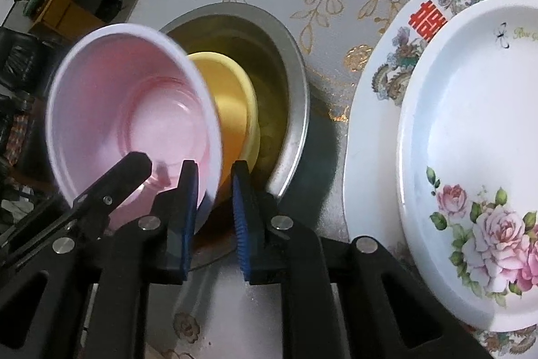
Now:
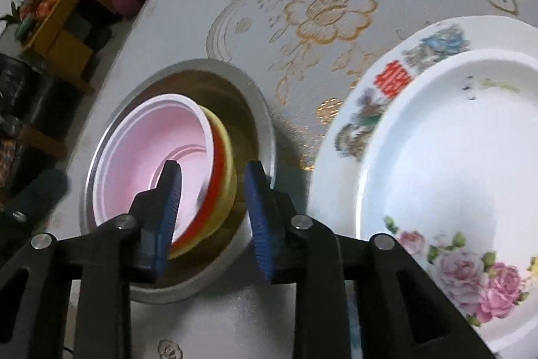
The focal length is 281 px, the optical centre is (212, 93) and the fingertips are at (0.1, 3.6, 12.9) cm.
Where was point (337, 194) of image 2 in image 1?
[377, 141]
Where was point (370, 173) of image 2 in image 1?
[410, 119]
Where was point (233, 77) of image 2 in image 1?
[259, 19]
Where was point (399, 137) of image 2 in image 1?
[438, 81]
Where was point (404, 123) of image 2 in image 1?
[441, 67]
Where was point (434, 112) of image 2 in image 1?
[471, 57]
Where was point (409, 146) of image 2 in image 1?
[448, 92]
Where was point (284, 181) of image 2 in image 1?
[312, 133]
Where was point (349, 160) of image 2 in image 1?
[388, 103]
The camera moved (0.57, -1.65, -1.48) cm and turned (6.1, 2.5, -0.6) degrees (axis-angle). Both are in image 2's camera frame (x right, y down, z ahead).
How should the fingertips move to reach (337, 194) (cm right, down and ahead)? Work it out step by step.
Match in image 1: (377, 141)
Lens distortion: too large to triangulate
Estimated depth ≈ 11.9 cm
Right of the camera ≈ 6.0 cm
Down from the camera ≈ 4.9 cm
Offset = (right, down, depth) − fingertips = (6.0, 4.9, 11.9) − (0.1, 3.6, 12.9) = (5.9, 1.3, -1.0) cm
Would closing now pinch that exact spot? no
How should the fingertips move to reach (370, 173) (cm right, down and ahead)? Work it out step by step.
Match in image 1: (410, 119)
Lens distortion: too large to triangulate
Estimated depth ≈ 11.3 cm
Right of the camera ≈ 7.5 cm
Down from the camera ≈ 3.8 cm
Offset = (right, down, depth) − fingertips = (7.5, 3.8, 11.3) − (0.1, 3.6, 12.9) = (7.4, 0.2, -1.6) cm
Would closing now pinch that exact spot? no
